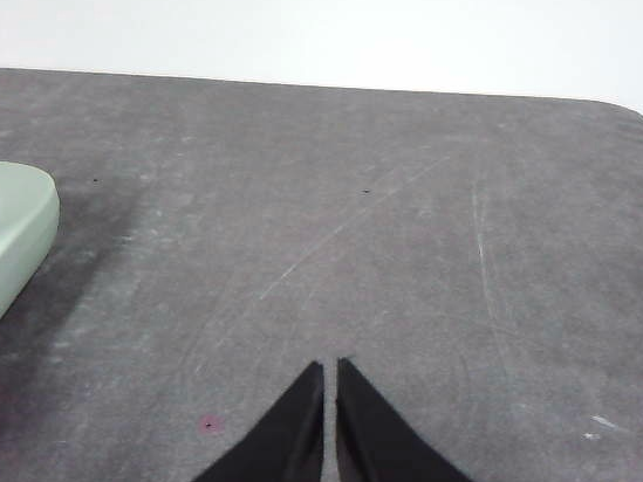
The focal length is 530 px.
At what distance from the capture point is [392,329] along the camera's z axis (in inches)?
12.18

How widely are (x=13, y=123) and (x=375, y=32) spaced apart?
0.418 m

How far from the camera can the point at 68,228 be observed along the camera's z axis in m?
0.377

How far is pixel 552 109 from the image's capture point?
68.3cm

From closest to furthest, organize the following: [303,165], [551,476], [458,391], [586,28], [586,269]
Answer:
[551,476] < [458,391] < [586,269] < [303,165] < [586,28]

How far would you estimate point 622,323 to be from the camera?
0.326 m

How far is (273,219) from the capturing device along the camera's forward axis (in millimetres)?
406

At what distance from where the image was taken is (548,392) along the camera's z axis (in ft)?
0.904

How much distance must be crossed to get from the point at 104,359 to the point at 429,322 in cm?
18.2

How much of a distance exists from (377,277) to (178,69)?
1.530ft

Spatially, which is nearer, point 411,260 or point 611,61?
point 411,260

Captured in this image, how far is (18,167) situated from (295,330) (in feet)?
0.653

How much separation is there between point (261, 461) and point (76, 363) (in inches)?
8.95

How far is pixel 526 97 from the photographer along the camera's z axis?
0.714 m

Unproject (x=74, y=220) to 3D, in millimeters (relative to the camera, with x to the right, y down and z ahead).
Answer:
(-179, -15, 386)

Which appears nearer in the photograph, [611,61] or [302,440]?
[302,440]

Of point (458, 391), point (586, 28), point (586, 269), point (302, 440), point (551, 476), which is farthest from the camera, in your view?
point (586, 28)

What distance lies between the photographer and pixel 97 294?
319 mm

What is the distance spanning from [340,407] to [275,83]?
0.638m

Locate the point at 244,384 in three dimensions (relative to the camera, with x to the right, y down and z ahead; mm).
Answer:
(-39, 73, 268)

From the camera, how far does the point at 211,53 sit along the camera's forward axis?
0.673 m

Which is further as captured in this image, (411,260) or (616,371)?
(411,260)

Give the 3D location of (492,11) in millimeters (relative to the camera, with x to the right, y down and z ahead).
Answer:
(208, -279, 648)
